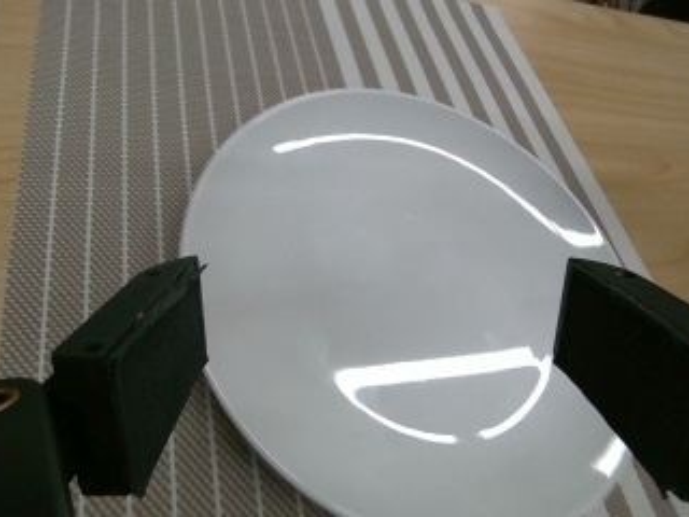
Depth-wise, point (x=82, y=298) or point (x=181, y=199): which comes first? point (x=82, y=298)
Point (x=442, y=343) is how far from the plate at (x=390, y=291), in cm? 3
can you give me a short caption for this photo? a glossy plate sits on a striped placemat between two dark gripper fingers.
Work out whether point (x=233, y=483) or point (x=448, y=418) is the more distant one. point (x=448, y=418)
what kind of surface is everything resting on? a striped mat on light wood
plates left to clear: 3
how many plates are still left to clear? there are 3 plates left to clear.
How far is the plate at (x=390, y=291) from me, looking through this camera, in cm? 20
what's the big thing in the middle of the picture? it's a shiny, light-colored round plate.
